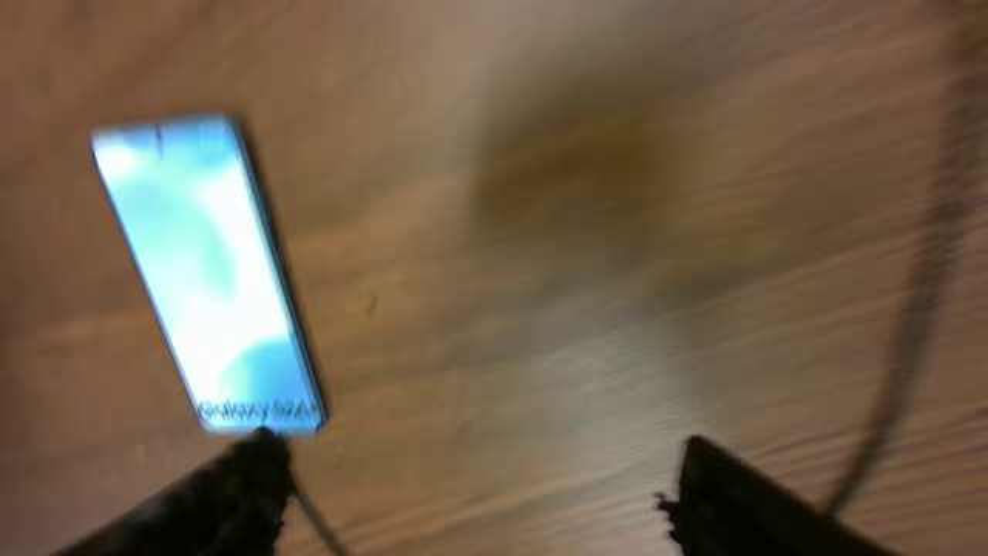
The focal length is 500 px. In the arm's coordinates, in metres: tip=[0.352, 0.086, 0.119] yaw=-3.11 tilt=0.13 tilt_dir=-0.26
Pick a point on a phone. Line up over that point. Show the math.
Phone: pixel (179, 178)
Spot straight below the gripper: (528, 244)
Offset right in the image ≈ -0.150 m
Offset up in the image ≈ 0.026 m
Image right, in the arm's axes = (cos(yaw), sin(yaw)) = (cos(-3.11), sin(-3.11)) = (-1.000, -0.032)
Image up, in the arm's axes = (-sin(yaw), cos(yaw)) = (0.032, -1.000)
Move = offset right · image right + offset up · image up = -0.150 · (-1.000, -0.032) + 0.026 · (0.032, -1.000) = (0.151, -0.021) m
Goal = tip + move = (0.352, 0.086) + (0.151, -0.021) = (0.503, 0.065) m
Distance to move = √(0.151² + (-0.021)²) = 0.152 m
Already lined up (within 0.02 m)? 0.152 ≥ 0.02, so no
